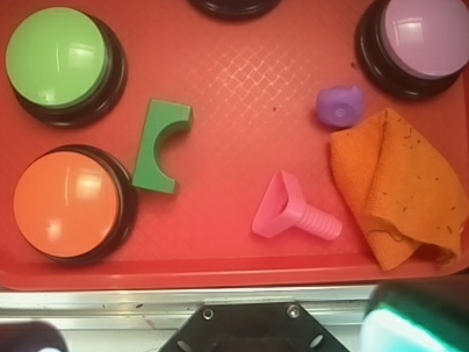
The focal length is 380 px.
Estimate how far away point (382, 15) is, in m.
0.262
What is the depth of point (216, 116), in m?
0.286
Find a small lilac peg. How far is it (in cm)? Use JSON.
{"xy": [340, 103], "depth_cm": 25.8}
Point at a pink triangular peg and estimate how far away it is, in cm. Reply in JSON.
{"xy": [291, 210], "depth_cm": 24.3}
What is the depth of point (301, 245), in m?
0.283
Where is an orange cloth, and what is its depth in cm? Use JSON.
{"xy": [401, 186], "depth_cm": 25.4}
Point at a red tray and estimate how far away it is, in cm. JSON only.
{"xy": [217, 253], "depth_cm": 28.4}
